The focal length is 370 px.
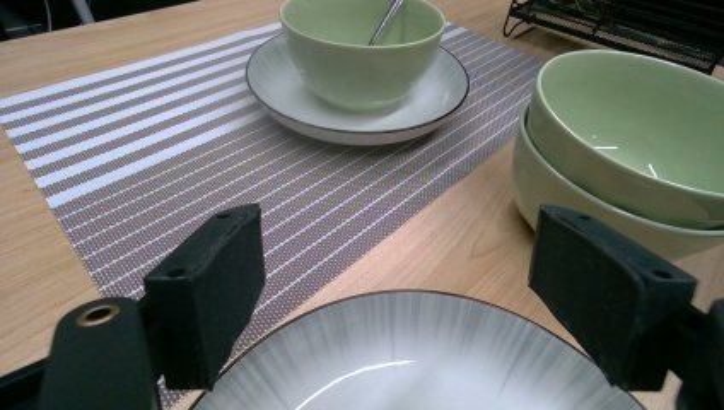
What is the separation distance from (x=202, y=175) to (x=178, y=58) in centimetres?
20.5

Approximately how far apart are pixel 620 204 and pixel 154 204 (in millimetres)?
280

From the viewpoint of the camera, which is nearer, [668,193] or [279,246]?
[668,193]

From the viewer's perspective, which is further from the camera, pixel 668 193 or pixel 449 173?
pixel 449 173

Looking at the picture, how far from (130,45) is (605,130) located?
0.47m

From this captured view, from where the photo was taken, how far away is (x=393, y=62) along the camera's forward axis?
0.31 metres

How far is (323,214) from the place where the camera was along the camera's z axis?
279mm

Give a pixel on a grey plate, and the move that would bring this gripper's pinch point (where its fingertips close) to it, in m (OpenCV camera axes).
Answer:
[410, 363], offset (0.015, 0.075, 0.079)

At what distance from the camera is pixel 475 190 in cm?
31.6

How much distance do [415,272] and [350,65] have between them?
178mm

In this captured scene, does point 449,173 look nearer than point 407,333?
No

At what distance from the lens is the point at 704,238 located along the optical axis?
0.20 metres

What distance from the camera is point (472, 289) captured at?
0.833 ft

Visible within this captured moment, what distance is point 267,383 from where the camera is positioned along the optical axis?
17.3 cm

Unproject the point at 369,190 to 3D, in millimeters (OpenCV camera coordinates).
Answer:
(6, -12, 309)

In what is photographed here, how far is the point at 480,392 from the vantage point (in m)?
0.19

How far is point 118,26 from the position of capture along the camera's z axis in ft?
1.36

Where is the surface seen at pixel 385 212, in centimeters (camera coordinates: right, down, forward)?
(1.8, 0.6, 29.4)
